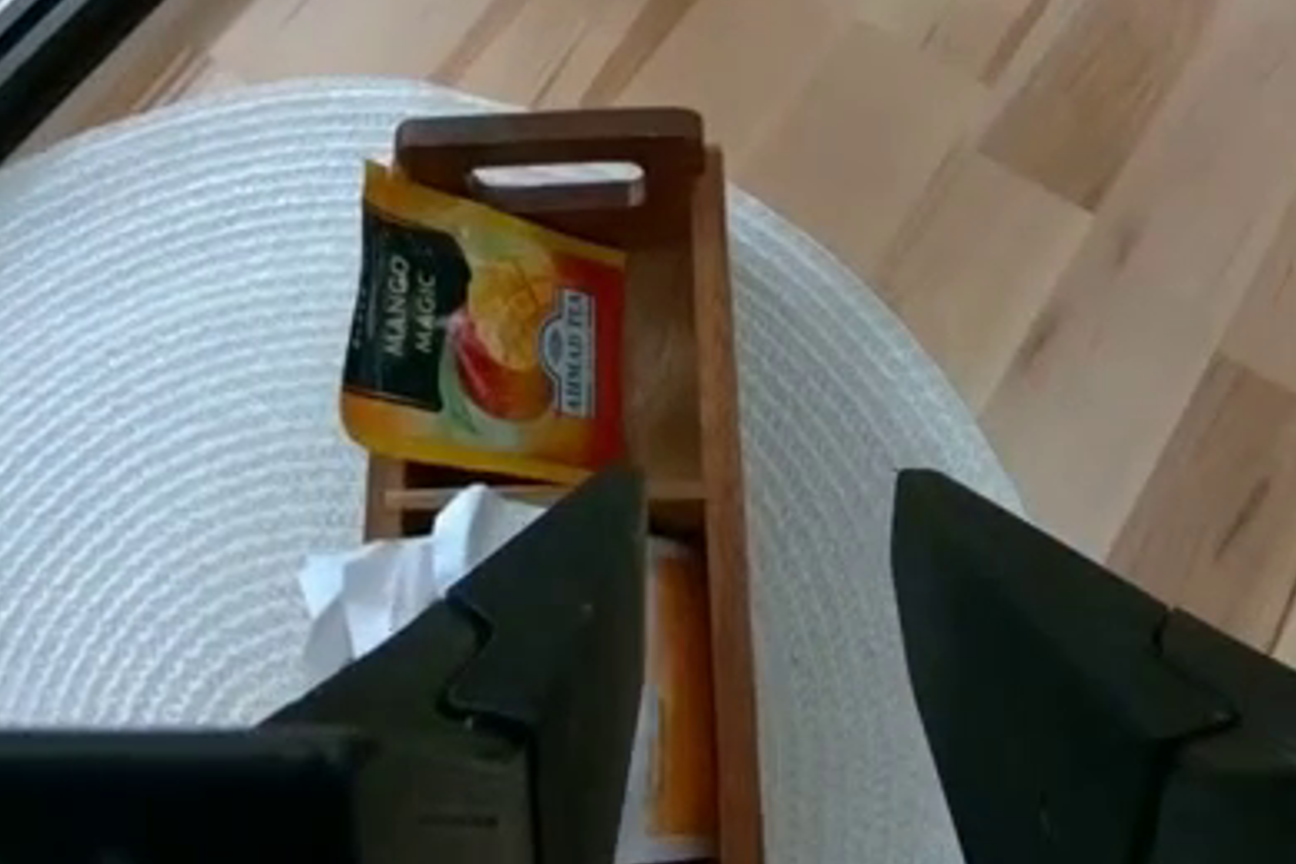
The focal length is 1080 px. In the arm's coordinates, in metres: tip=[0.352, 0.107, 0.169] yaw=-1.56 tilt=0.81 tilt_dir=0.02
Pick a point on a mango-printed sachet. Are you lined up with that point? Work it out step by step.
Mango-printed sachet: pixel (483, 343)
Spot straight below the gripper: (751, 691)
Gap right in the image ≈ -0.059 m
Gap up in the image ≈ 0.076 m
Image right, in the arm's axes = (cos(yaw), sin(yaw)) = (cos(-1.56), sin(-1.56)) = (0.011, -1.000)
Image up, in the arm's axes = (-sin(yaw), cos(yaw)) = (1.000, 0.011)
Move = gap right · image right + gap up · image up = -0.059 · (0.011, -1.000) + 0.076 · (1.000, 0.011) = (0.075, 0.060) m
Goal = tip + move = (0.352, 0.107) + (0.075, 0.060) = (0.427, 0.167) m
Length of the move = √(0.075² + 0.060²) = 0.096 m
Lined up (within 0.02 m)? 0.096 ≥ 0.02, so no
